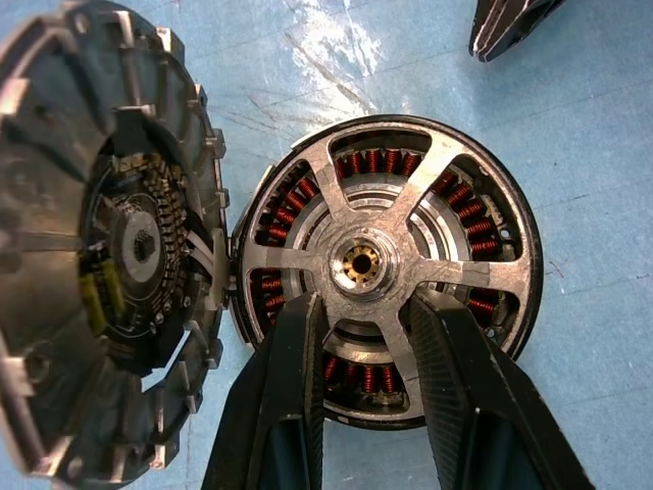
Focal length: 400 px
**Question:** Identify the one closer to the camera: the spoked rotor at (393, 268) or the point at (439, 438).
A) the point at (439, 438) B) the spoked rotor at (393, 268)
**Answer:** A

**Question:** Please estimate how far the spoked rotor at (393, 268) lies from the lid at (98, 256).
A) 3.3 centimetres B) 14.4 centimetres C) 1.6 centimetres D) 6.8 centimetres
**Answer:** D

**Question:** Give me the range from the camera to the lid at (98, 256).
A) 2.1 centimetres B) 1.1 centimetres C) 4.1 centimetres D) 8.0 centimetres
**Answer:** D

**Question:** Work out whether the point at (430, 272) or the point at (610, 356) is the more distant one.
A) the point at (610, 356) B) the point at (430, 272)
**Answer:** A

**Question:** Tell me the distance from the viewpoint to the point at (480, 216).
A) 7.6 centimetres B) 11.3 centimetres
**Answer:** B

